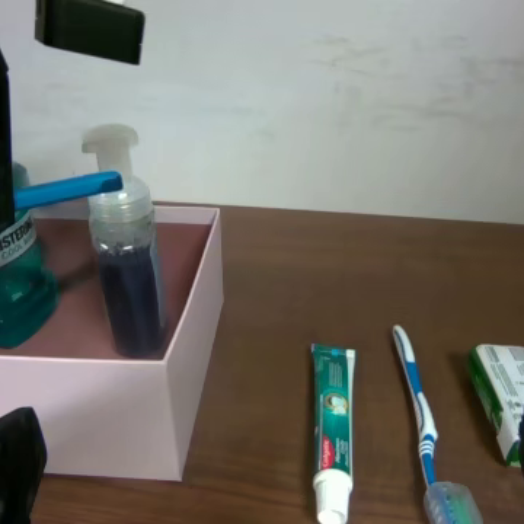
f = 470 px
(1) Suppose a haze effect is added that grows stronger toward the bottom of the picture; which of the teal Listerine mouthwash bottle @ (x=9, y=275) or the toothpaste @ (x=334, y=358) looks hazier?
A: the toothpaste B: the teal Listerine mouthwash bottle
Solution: A
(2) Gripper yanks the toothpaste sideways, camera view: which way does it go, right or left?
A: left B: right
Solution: A
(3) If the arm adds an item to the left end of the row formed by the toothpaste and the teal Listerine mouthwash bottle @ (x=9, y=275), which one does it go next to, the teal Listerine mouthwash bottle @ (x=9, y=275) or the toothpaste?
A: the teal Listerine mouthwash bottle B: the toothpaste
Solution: A
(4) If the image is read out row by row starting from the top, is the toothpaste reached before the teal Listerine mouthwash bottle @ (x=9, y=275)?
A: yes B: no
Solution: B
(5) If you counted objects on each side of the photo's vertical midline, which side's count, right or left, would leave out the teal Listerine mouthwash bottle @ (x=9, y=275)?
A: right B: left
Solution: A
